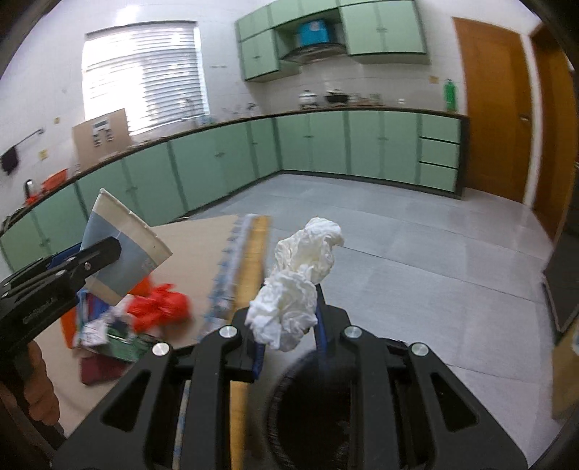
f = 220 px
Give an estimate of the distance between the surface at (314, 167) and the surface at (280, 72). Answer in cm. 134.8
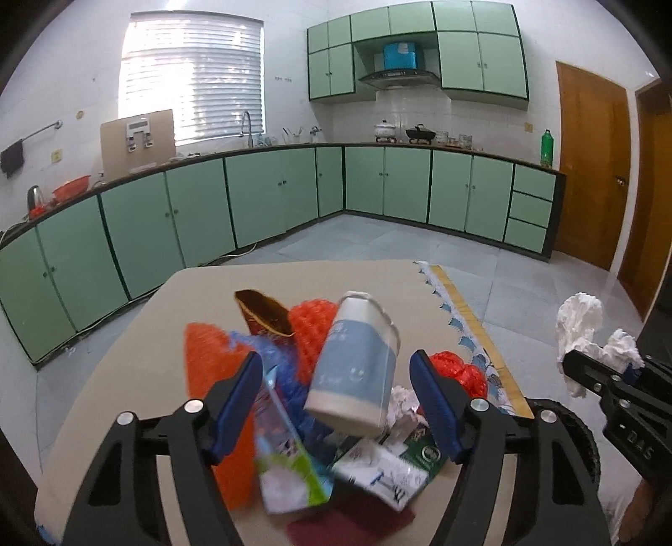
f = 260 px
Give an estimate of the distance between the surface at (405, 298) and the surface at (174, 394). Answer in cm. 33.4
